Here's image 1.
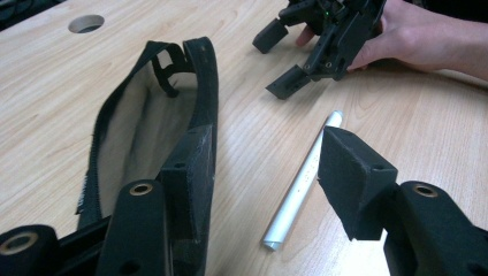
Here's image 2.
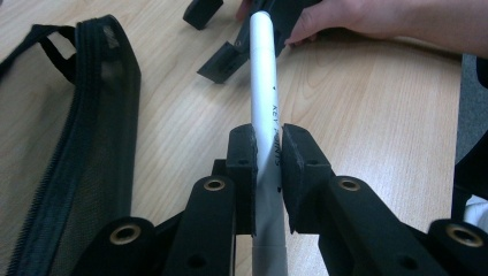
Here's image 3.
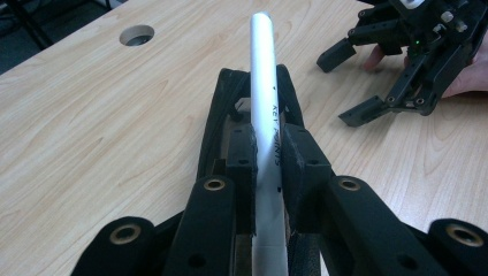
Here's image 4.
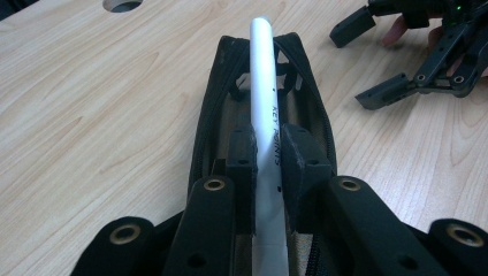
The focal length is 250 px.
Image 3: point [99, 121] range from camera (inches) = 11
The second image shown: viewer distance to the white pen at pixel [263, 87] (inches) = 5
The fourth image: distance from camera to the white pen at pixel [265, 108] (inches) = 5
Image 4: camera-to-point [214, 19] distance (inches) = 11
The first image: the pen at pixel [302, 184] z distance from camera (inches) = 8
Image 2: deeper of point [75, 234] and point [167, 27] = point [167, 27]
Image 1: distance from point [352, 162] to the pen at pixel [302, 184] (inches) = 5
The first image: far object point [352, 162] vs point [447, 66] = point [447, 66]
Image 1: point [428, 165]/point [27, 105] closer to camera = point [428, 165]
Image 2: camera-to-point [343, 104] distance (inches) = 9
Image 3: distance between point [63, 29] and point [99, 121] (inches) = 55
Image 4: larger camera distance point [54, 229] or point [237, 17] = point [237, 17]
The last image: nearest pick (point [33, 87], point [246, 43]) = point [246, 43]
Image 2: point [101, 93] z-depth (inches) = 5
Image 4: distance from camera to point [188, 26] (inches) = 11
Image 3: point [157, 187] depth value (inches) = 9
